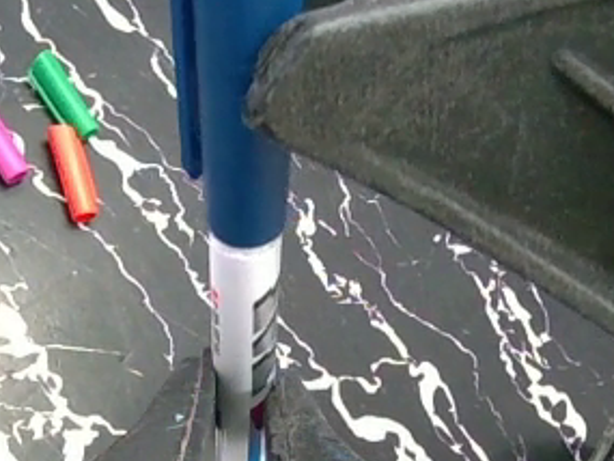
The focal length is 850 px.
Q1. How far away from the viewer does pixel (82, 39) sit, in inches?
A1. The camera is 15.6 inches from pixel (82, 39).

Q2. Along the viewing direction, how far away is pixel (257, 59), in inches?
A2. Approximately 3.6 inches.

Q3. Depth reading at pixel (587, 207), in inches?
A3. Roughly 4.6 inches.

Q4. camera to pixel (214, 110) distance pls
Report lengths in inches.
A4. Looks like 3.9 inches.

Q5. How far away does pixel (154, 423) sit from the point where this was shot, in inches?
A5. About 4.5 inches from the camera.

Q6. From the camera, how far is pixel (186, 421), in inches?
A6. Depth: 4.5 inches.

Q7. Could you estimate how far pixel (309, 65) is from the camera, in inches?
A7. It's 3.5 inches away.

